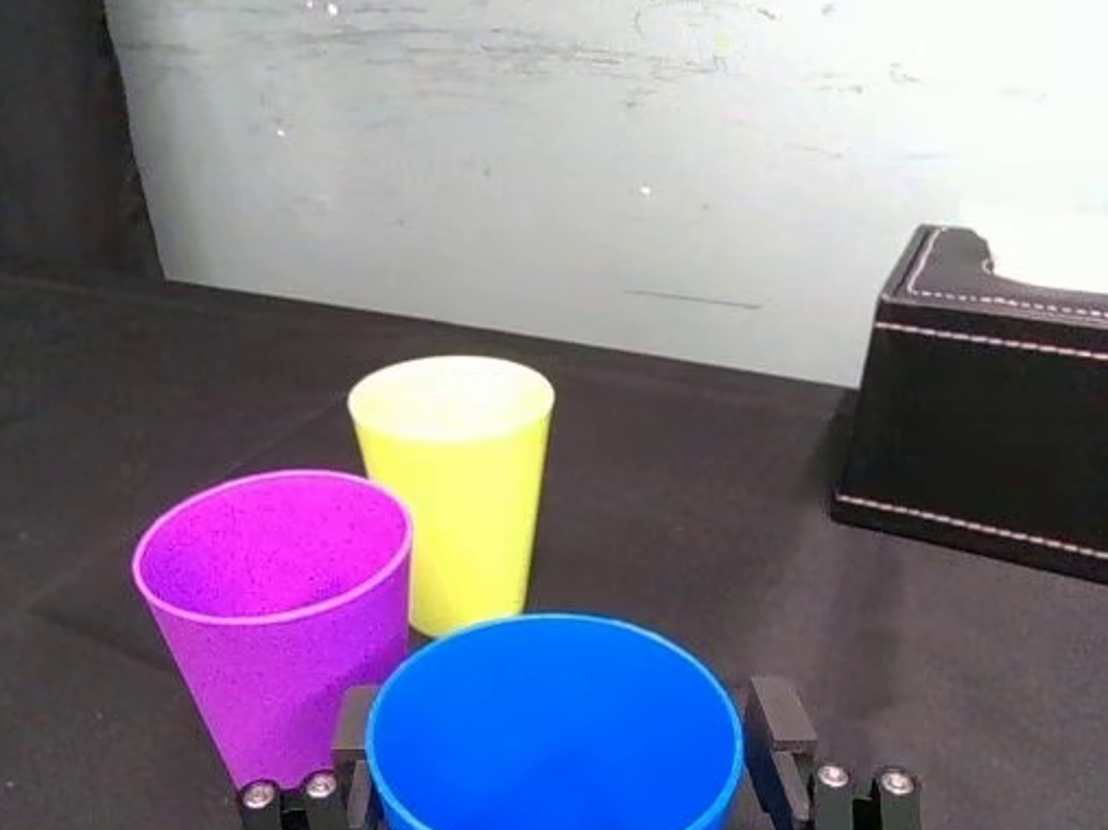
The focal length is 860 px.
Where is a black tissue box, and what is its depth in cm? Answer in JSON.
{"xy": [1032, 418], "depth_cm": 29.8}
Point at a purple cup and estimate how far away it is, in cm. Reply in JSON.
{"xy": [274, 573], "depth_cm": 24.0}
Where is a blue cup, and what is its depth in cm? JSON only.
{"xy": [551, 748], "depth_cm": 19.3}
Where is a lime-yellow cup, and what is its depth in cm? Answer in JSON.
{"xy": [477, 501], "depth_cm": 25.4}
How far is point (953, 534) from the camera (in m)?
0.332
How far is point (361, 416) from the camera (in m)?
0.258
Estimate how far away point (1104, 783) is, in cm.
23.7
